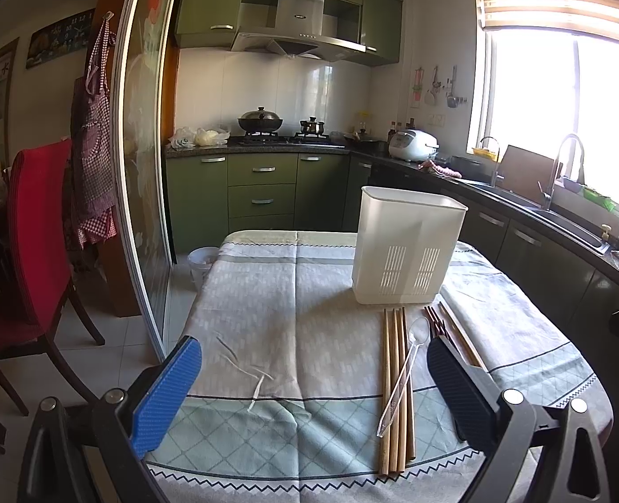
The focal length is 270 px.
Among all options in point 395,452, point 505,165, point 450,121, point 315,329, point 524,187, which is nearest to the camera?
point 395,452

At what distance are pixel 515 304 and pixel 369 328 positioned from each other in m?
0.31

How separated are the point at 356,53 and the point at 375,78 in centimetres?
54.4

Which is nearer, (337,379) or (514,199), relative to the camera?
(337,379)

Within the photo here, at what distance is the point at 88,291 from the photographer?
1.40 m

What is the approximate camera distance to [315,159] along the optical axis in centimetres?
183.5

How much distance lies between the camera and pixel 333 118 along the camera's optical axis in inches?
89.72

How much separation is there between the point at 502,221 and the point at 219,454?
112.7 cm

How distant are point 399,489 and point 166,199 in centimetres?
188.2

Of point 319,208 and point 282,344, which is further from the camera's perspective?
point 319,208

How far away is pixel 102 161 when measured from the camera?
2.683 feet

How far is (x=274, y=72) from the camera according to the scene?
1922mm

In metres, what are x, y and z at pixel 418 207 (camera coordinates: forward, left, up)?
(0.319, -0.135, 0.056)

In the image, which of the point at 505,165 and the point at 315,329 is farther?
the point at 505,165

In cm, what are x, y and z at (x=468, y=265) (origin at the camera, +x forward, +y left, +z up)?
(53.1, -34.9, -2.7)

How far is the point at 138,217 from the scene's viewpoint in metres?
0.95

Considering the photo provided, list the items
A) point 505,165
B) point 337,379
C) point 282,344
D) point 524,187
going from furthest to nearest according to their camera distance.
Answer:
point 505,165 > point 524,187 > point 282,344 > point 337,379

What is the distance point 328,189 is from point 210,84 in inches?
51.04

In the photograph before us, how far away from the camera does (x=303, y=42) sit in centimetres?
157.3

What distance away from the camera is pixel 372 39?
1.67 metres

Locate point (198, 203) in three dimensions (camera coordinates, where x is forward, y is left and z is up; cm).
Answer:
(168.5, 73.3, 31.8)

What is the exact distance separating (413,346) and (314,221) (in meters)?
1.78

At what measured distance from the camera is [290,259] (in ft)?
1.63
